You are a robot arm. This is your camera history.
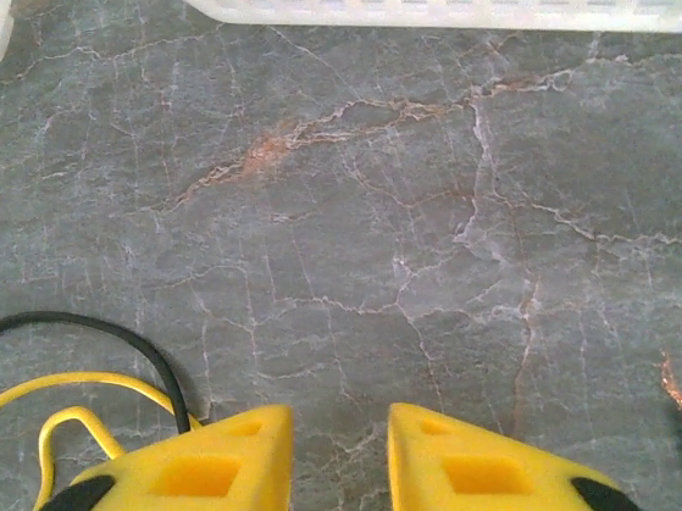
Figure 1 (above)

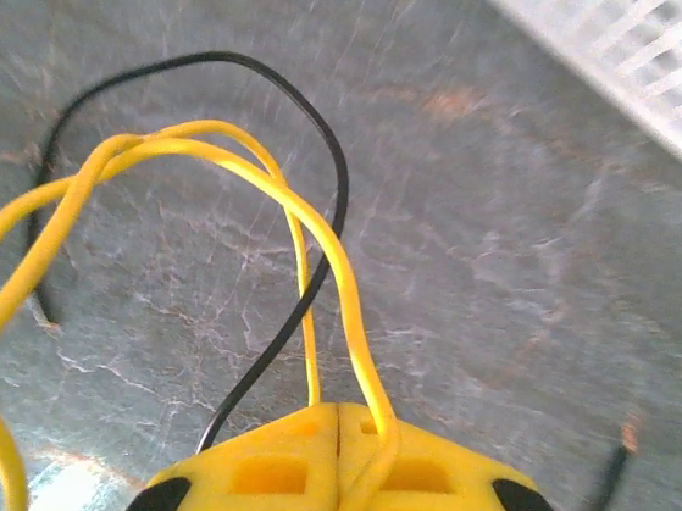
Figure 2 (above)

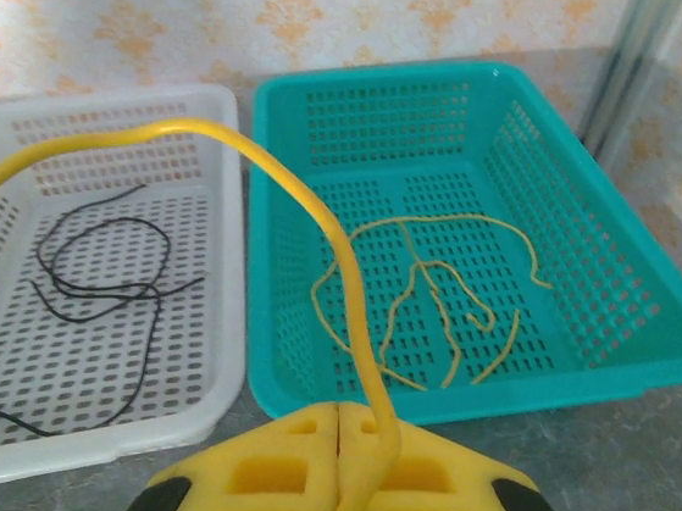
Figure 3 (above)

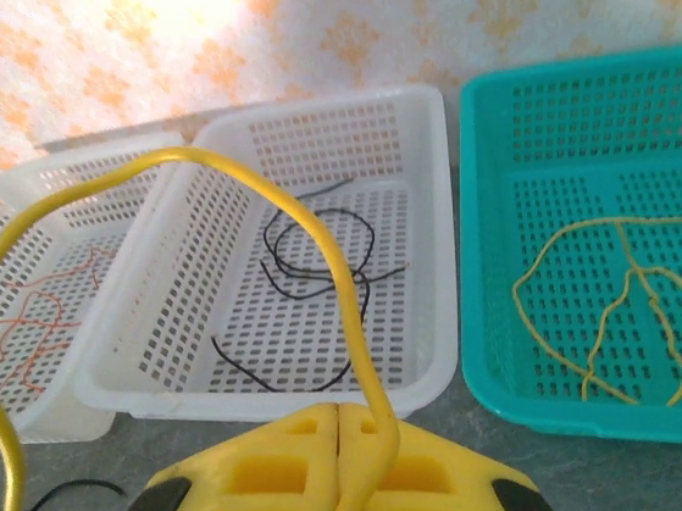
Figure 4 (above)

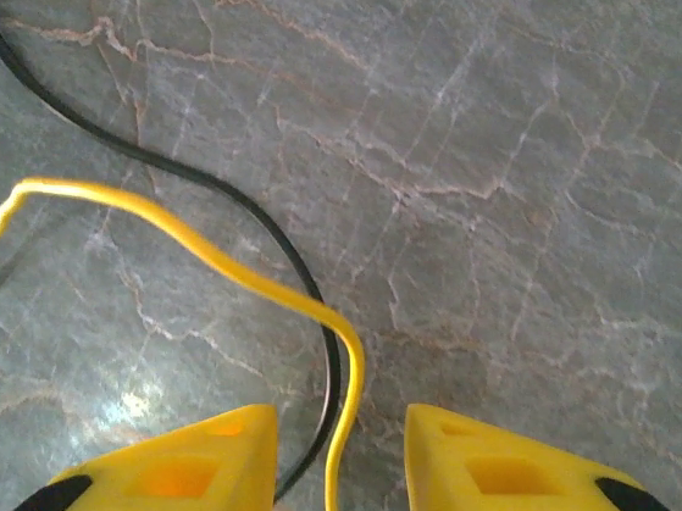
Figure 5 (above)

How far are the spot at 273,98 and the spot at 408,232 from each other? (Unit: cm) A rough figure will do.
5 cm
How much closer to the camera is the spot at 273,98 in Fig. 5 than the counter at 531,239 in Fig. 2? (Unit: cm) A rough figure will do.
5 cm
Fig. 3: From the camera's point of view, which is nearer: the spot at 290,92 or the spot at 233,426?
The spot at 233,426
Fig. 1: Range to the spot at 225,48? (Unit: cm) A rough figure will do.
15 cm
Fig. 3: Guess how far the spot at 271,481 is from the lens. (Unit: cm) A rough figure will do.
7 cm
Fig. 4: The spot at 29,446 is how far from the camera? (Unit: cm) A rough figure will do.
43 cm
